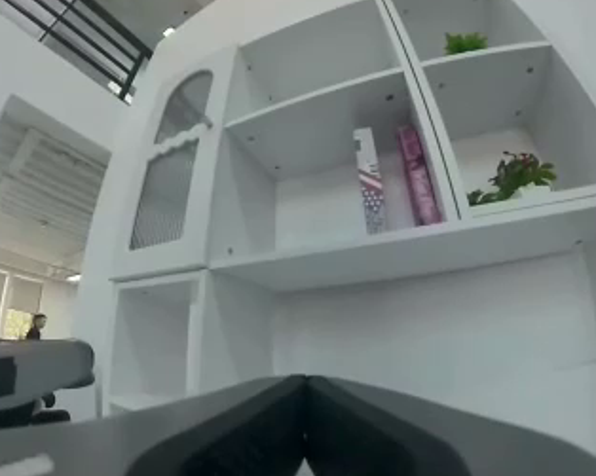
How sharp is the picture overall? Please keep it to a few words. Somewhat soft and slightly blurry
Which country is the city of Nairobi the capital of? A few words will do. Kenya, in East Africa
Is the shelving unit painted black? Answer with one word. No
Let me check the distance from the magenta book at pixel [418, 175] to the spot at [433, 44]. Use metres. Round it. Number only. 0.50
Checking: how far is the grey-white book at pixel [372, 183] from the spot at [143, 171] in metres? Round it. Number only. 0.56
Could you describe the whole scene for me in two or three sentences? The camera looks up at a white shelving unit with open compartments and a small arched door. A couple of book-like items and some green plants sit on the shelves, while dark gripper parts fill the bottom of the view. Off to the left, a person is partly visible near a window.
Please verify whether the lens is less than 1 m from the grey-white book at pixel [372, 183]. Yes.
